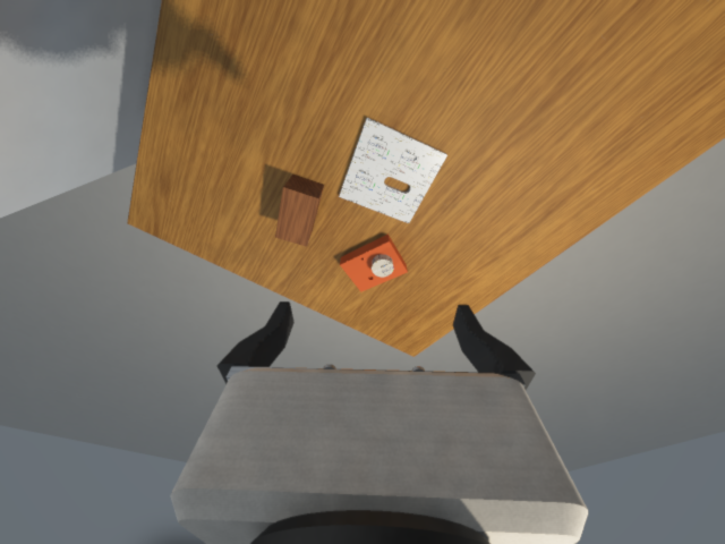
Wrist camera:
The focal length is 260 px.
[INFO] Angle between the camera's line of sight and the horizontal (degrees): 52
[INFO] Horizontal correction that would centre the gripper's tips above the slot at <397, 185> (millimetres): 54
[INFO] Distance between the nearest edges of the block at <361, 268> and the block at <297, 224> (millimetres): 76
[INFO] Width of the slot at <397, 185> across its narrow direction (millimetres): 16
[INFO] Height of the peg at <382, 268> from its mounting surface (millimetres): 17
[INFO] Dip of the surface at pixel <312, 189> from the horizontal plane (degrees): 89
